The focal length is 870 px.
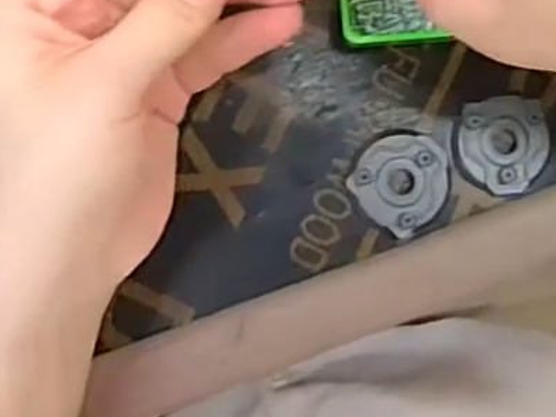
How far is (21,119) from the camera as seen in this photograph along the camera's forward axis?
238 millimetres

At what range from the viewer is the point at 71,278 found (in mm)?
255

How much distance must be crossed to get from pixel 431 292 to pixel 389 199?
41 mm

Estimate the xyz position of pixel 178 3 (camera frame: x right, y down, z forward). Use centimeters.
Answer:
(-2.7, -5.6, 23.5)

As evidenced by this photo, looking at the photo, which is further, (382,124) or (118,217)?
(382,124)

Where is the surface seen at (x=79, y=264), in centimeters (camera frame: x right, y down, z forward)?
(-5.5, 1.5, 25.4)

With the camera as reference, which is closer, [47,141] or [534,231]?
[47,141]

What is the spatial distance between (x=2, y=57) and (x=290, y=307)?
6.22 inches

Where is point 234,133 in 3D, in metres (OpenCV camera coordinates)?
(-0.018, -0.031, 0.359)

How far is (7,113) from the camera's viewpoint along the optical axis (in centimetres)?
24.1

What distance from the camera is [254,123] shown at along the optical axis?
1.179 ft

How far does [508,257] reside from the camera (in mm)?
359

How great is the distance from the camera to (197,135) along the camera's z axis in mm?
356

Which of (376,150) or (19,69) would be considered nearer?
(19,69)

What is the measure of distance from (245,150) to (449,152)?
85 mm

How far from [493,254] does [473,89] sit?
0.069 m

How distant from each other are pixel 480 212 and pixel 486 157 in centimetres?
2.3

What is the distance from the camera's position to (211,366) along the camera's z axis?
35.4cm

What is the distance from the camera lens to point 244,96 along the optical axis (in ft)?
1.172

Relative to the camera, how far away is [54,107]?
0.235 m

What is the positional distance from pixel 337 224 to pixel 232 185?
1.80 inches
